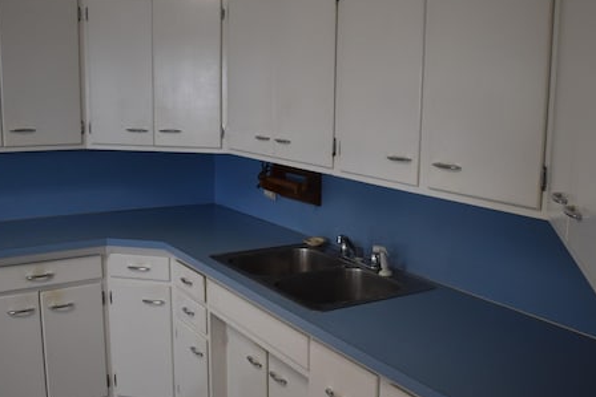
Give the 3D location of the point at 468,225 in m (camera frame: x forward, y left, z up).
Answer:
(2.26, -0.60, -0.09)

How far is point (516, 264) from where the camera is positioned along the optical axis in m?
2.09

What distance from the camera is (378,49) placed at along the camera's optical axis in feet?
7.01

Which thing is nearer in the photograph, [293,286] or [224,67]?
[293,286]

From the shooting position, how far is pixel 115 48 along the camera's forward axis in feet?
10.7

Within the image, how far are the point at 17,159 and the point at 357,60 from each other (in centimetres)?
212

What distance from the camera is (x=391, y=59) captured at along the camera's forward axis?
6.82 ft

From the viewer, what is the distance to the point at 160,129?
3.30 metres

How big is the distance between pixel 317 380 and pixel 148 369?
1.45 m

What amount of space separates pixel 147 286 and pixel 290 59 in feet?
4.33

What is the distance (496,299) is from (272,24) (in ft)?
4.72

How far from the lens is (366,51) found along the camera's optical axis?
86.3 inches

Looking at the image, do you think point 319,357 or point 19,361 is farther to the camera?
point 19,361

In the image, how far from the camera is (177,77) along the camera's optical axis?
3241mm

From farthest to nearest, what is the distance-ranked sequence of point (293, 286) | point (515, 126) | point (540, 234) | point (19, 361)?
point (19, 361), point (293, 286), point (540, 234), point (515, 126)

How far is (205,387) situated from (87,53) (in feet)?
5.63

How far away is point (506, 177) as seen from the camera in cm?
170

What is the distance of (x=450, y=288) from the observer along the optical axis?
235cm

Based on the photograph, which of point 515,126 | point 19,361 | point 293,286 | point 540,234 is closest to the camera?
point 515,126

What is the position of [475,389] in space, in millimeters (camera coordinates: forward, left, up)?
(1557, -433, -467)

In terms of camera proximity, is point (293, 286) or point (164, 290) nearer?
point (293, 286)

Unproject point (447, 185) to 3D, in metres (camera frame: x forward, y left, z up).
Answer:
(1.89, -0.44, 0.04)

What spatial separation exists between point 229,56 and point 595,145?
2.22 meters
